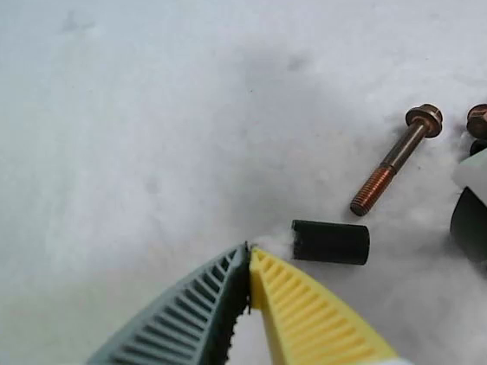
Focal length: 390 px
The physical width of the lone sleeve comes out to 1.7 cm.
End to end, the lone sleeve spans about 3.3 cm.
